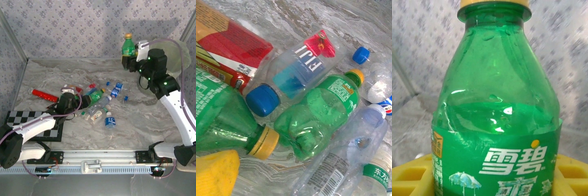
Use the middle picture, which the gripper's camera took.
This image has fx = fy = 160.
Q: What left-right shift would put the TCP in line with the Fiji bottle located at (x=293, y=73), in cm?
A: Left: 2.7cm
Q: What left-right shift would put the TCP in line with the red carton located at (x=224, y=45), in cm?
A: Left: 8.4cm
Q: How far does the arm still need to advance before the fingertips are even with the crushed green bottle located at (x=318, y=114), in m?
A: 0.077m
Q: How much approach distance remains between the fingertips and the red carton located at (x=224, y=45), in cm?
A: 7.8cm
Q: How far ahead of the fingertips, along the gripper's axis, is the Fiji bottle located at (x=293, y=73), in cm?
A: 10.0cm
